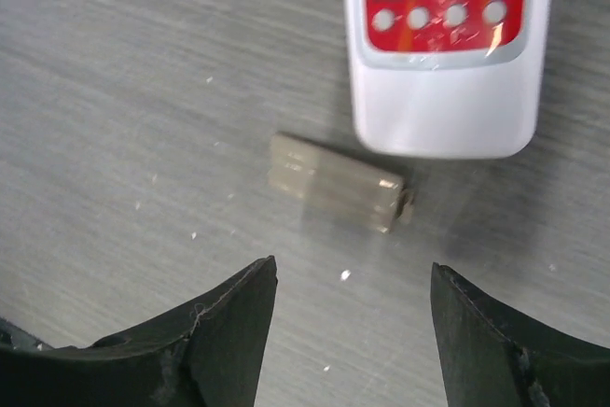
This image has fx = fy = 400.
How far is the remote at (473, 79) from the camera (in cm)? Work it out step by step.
True span ≈ 5.3 cm
Opposite edges: (351, 79), (540, 79)
Apparent span = 540 - 351 = 189 px
Depth = focal length × true span / apparent span = 400 × 5.3 / 189 = 11.2 cm
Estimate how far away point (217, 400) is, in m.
0.089
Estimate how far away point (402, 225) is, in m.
0.156
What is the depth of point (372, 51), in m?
0.116
